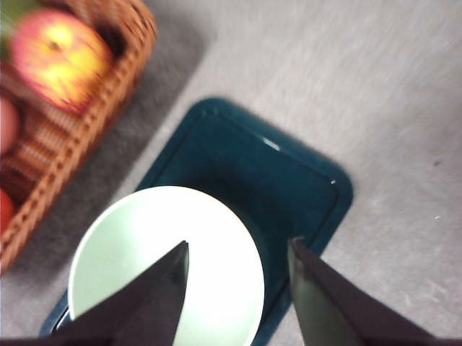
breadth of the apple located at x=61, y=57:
6.9 cm
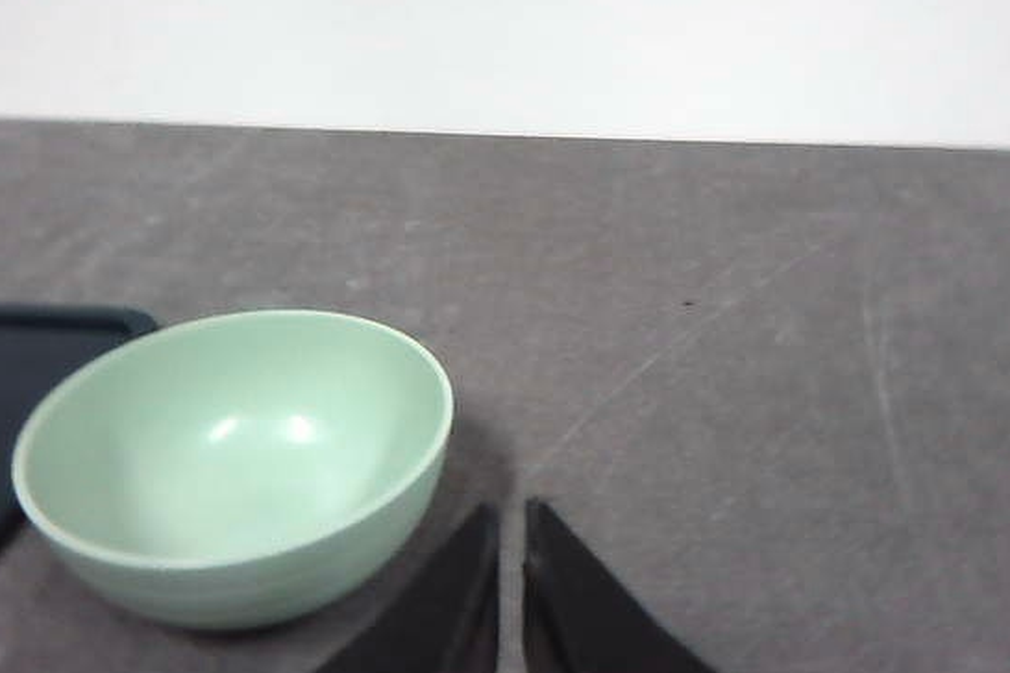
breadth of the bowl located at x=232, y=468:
12.7 cm
